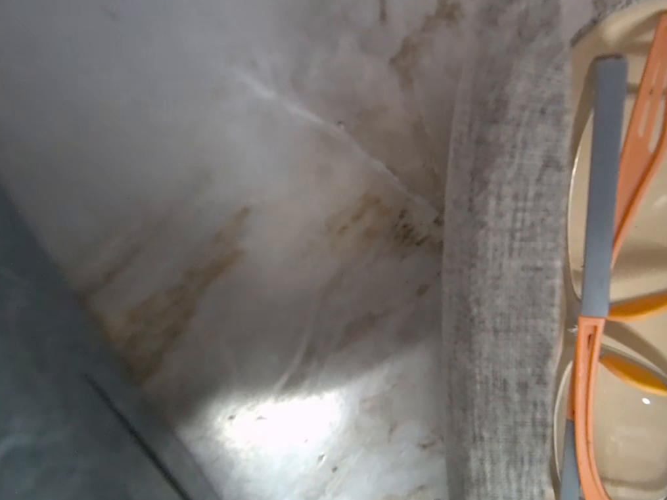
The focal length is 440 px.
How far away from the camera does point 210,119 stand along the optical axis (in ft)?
0.275

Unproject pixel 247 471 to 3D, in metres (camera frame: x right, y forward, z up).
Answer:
(-0.019, 0.106, -0.048)

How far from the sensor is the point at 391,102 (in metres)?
0.092

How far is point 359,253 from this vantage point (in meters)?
0.099

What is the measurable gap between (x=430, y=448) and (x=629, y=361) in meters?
0.059

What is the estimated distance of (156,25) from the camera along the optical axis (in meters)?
0.078

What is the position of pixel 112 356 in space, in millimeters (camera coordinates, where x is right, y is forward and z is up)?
(-37, 87, -18)

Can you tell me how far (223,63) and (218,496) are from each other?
0.085 metres

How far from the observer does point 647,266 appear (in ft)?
0.303

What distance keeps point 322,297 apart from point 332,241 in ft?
0.039

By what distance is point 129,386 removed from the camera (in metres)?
0.088

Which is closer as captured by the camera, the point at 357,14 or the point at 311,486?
the point at 357,14

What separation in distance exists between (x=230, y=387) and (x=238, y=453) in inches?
0.64

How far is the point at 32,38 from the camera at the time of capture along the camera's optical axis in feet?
0.246

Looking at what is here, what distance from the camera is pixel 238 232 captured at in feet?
0.297

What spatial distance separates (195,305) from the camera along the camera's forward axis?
0.092 meters

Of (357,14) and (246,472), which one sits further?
(246,472)

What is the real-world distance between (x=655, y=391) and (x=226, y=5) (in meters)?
0.119

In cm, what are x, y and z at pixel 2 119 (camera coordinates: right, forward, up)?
(-4.6, 7.7, 1.7)

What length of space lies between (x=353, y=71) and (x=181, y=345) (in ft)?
0.196

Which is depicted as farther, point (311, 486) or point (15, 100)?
point (311, 486)
